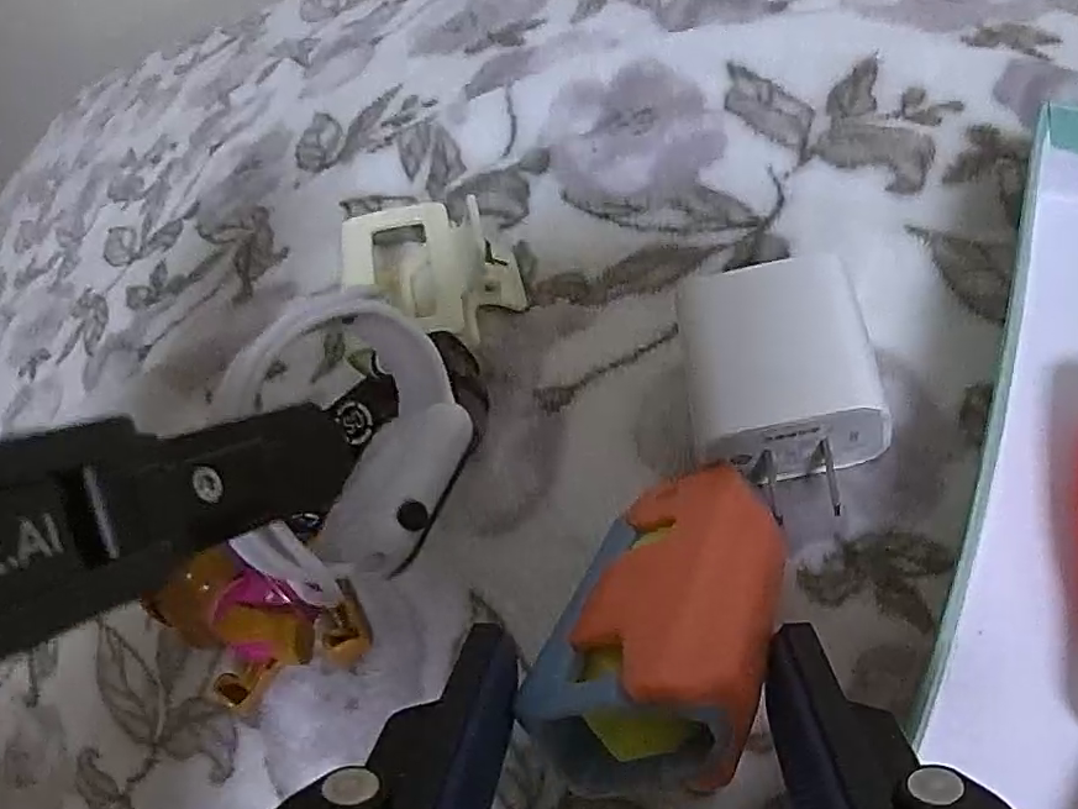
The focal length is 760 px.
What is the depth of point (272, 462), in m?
0.115
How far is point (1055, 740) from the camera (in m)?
0.125
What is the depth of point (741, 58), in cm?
23.9
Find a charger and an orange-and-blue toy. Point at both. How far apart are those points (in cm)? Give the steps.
Charger: at (787, 394), depth ~ 15.4 cm
Orange-and-blue toy: at (642, 691), depth ~ 9.9 cm
Offset across the image ~ 5.3 cm
Depth offset = 15.4 - 9.9 = 5.5 cm
Straight-line distance = sqrt(offset across the image**2 + depth offset**2) = sqrt(5.3**2 + 5.5**2) = 7.6 cm
